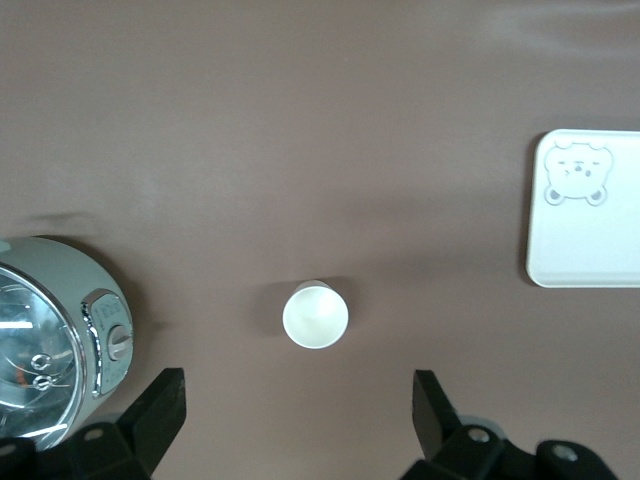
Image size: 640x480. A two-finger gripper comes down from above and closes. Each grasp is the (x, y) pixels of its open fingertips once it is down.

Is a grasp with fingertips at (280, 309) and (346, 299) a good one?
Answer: Yes

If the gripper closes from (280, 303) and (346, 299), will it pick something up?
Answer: Yes

